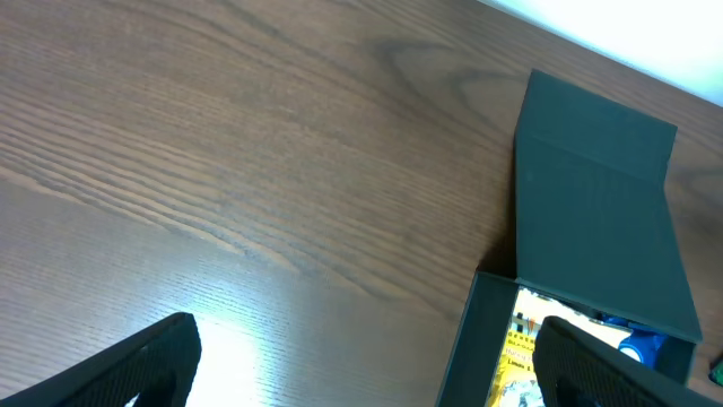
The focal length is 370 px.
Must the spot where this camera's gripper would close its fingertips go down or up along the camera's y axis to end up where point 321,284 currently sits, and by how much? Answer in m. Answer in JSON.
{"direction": "down", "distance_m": 0.049}

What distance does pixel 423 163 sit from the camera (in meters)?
0.401

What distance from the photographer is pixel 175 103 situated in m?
0.367

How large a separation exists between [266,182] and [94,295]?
19.5 centimetres

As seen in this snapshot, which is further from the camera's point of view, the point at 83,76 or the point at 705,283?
the point at 705,283

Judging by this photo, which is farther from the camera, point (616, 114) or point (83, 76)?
point (616, 114)

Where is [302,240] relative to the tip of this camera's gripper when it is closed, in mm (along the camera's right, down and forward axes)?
(-63, 3, 283)

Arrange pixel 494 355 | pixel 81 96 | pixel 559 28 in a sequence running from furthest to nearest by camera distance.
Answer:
pixel 559 28 > pixel 81 96 > pixel 494 355

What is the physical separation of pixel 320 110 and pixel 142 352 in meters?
0.339

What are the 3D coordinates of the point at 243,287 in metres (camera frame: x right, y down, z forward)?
(-0.122, 0.084, 0.368)

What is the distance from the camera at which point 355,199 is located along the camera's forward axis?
1.273ft

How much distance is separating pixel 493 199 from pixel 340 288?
19.5cm

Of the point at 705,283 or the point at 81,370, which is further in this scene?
the point at 705,283

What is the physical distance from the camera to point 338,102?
0.390m

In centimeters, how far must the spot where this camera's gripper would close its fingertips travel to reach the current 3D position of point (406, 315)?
31.0

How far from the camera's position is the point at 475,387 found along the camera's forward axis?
1.097 ft

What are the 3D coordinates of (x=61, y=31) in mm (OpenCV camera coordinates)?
(-296, -169, 355)

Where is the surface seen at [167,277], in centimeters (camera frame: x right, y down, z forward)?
(-19.3, 7.2, 35.8)

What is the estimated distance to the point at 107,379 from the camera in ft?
0.212

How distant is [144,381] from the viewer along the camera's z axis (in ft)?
0.245

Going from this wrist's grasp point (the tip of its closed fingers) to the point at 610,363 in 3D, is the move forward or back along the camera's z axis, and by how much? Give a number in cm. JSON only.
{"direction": "back", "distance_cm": 2.8}

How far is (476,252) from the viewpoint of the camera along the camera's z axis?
1.326 feet

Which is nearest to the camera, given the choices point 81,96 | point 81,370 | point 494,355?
point 81,370

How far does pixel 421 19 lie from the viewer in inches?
16.08

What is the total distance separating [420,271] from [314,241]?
0.387 ft

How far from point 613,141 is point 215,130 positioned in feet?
1.490

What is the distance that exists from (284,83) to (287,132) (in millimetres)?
53
